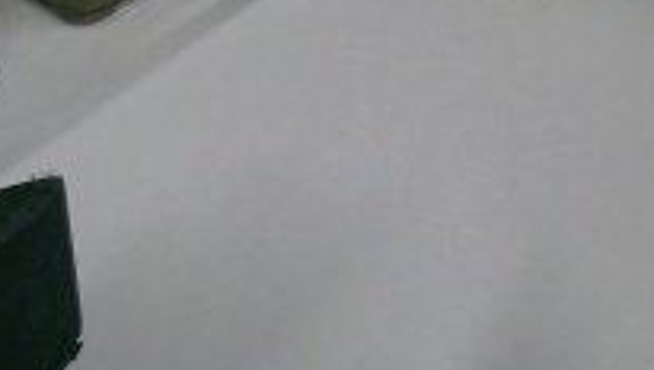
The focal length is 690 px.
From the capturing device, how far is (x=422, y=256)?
0.176 metres

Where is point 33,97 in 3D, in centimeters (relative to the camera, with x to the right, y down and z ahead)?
(-8.6, -2.6, 20.4)

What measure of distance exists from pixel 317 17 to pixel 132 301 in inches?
4.89

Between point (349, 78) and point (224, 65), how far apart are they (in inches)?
1.57

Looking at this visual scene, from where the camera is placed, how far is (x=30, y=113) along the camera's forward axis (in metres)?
0.200

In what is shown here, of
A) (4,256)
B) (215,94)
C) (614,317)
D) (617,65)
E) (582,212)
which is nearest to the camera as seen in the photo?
(4,256)

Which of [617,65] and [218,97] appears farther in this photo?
[617,65]

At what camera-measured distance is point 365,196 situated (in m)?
0.188

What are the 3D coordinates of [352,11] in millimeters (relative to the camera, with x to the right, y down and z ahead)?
(9, -63, 246)

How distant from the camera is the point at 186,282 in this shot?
0.545ft

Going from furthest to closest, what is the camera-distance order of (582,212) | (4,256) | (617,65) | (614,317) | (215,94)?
(617,65) → (215,94) → (582,212) → (614,317) → (4,256)

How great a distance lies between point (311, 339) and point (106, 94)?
10.1 centimetres

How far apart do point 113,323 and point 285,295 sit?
0.129 feet

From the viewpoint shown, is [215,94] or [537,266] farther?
[215,94]

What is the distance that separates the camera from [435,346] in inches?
6.29

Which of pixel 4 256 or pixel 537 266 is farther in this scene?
pixel 537 266

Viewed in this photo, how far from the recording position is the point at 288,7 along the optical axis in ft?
0.800

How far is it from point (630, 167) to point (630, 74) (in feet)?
0.156

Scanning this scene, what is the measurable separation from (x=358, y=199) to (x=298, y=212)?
1.7 centimetres

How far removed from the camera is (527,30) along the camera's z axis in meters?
0.247

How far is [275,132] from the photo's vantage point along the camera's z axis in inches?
7.95

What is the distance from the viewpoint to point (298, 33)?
0.767 feet

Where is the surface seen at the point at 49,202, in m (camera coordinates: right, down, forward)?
(-0.031, 0.002, 0.077)
